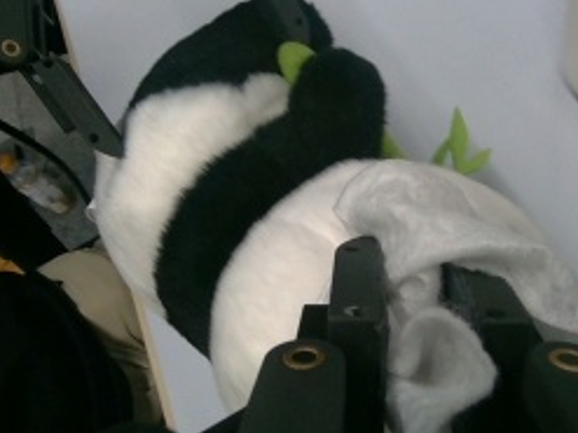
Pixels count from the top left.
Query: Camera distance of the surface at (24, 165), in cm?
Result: 127.5 centimetres from the camera.
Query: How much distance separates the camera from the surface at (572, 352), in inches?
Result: 2.6 inches or so.
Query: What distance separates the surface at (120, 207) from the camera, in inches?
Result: 7.6 inches.
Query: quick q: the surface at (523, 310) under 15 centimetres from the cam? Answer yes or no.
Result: yes
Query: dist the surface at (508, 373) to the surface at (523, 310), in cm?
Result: Approximately 1.0 centimetres.
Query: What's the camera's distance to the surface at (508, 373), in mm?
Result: It's roughly 72 millimetres from the lens.
